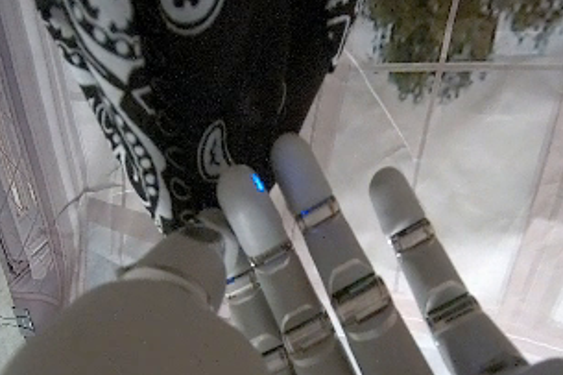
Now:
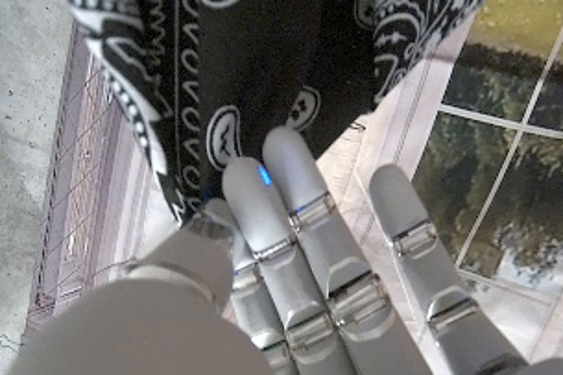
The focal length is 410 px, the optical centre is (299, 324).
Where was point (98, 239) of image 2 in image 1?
[41, 180]
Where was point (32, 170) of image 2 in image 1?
out of view
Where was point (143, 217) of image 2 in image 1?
[76, 137]
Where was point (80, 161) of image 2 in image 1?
out of view
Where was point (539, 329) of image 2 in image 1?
[555, 105]
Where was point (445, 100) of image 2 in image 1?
out of view
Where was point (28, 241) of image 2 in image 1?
out of view
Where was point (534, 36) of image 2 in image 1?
out of view
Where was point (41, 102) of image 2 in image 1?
out of view
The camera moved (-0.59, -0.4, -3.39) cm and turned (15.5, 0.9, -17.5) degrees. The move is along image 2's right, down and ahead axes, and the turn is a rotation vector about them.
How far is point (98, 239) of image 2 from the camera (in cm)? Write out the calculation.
Same point in image 1: (41, 180)
Lens distortion: small, but non-square pixels can throw off triangulation
Estimated depth: about 63.7 cm
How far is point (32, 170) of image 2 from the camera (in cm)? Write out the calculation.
Same point in image 1: out of view, so can't triangulate
Estimated depth: about 74.8 cm
